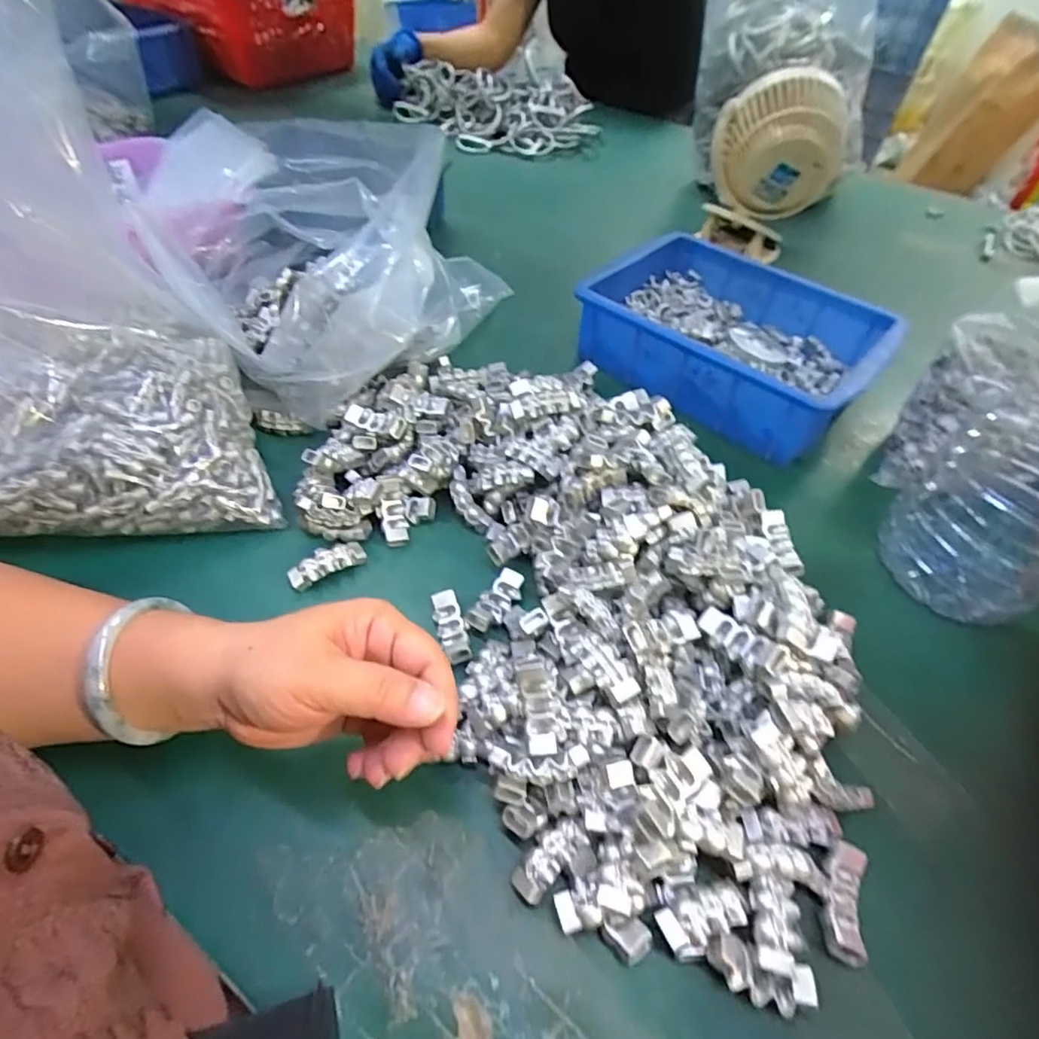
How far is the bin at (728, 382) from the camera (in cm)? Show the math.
Endpoints: (596, 274), (851, 401)
Physical size ≈ 25.9 cm
Size in pixels = √((851 − 596)² + (401 − 274)²) = 285 px
Focal length ≈ 580 px
Depth = focal length × physical size ÷ size in pixels = 580 × 25.9 ÷ 285 = 52.7 cm
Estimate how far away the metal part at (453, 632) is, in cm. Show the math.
Endpoints: (438, 592), (463, 663)
Physical size ≈ 4.5 cm
Size in pixels = √((463 − 438)² + (663 − 592)²) = 75 px
Depth = focal length × physical size ÷ size in pixels = 580 × 4.5 ÷ 75 = 34.8 cm
